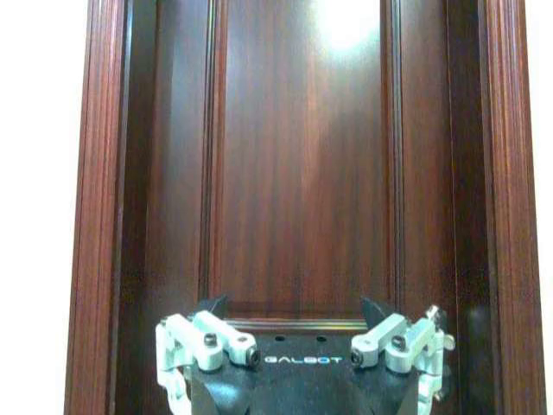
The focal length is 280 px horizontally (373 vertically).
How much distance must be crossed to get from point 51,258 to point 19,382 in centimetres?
16.1

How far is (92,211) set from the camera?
500mm

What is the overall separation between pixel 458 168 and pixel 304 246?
348mm

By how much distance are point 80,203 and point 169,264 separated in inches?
7.14

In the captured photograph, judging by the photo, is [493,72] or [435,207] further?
[435,207]

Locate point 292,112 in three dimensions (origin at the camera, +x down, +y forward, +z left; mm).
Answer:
(-165, 629, -26)

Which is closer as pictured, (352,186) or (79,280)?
(79,280)

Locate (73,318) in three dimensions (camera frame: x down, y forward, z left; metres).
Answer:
(0.139, 0.484, 0.358)

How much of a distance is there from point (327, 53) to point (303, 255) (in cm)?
34.8

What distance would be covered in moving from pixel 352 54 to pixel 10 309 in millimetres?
767

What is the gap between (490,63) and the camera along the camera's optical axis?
535 mm

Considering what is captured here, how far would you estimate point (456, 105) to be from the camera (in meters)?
0.601

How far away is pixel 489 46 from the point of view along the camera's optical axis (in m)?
0.538

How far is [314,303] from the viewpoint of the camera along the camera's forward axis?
0.592 m

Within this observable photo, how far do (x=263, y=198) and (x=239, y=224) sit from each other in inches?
2.63

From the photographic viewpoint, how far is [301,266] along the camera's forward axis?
59.9 cm

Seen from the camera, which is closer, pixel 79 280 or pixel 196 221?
pixel 79 280

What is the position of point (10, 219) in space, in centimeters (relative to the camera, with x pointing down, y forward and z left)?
(1.1, 51.2, 49.3)

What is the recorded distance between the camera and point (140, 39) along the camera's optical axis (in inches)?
22.31

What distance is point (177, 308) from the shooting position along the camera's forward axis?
0.585m

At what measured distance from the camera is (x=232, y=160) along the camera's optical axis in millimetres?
618
